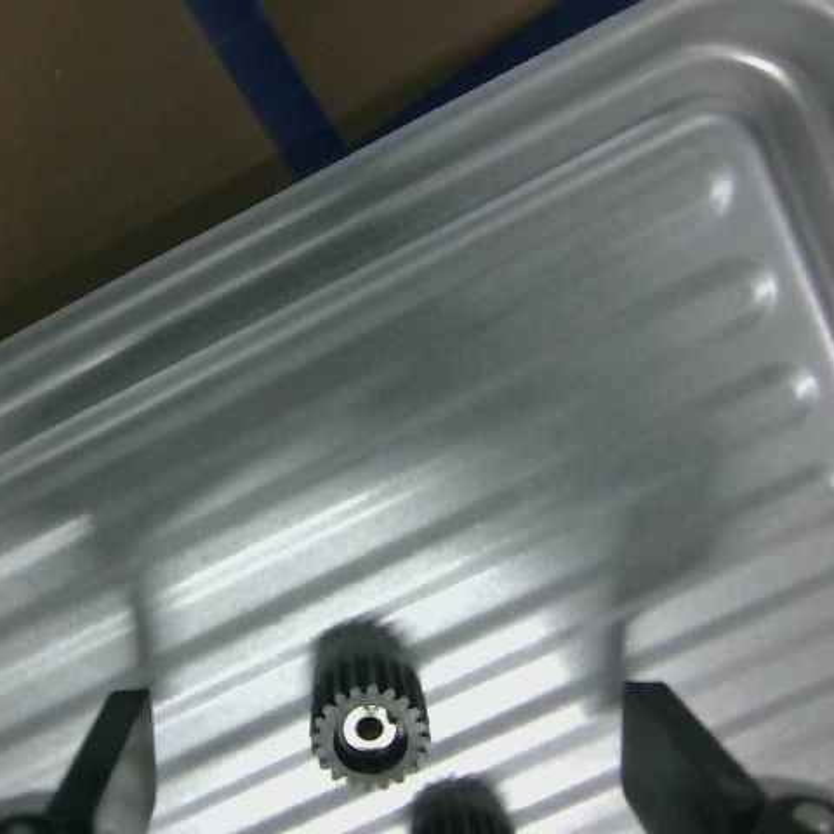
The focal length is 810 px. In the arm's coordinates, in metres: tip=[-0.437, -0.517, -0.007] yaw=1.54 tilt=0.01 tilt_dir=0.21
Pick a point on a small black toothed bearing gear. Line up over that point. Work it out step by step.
Small black toothed bearing gear: pixel (367, 725)
Spot straight below the gripper: (382, 707)
Offset right in the image ≈ -0.003 m
Offset up in the image ≈ 0.001 m
Image right, in the arm's axes = (cos(yaw), sin(yaw)) = (cos(1.54), sin(1.54)) = (0.031, 1.000)
Image up, in the arm's axes = (-sin(yaw), cos(yaw)) = (-1.000, 0.031)
Move = offset right × image right + offset up × image up = -0.003 × (0.031, 1.000) + 0.001 × (-1.000, 0.031) = (-0.001, -0.003) m
New position = tip + move = (-0.437, -0.517) + (-0.001, -0.003) = (-0.438, -0.520) m
Distance to move = √((-0.001)² + (-0.003)²) = 0.003 m
Lined up before moving (within 0.02 m)? 0.003 < 0.02, so yes
